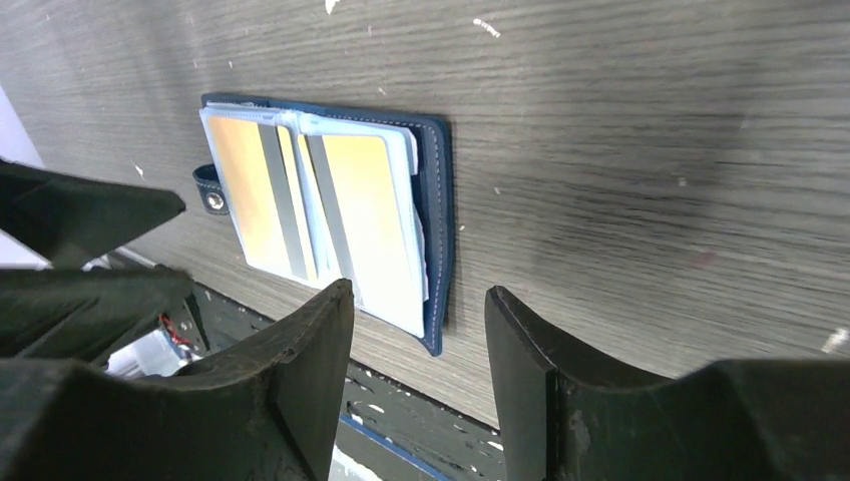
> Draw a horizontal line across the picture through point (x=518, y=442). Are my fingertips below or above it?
Above.
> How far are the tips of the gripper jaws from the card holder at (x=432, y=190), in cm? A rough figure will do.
Roughly 4 cm.
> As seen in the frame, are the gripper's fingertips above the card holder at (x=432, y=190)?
No.
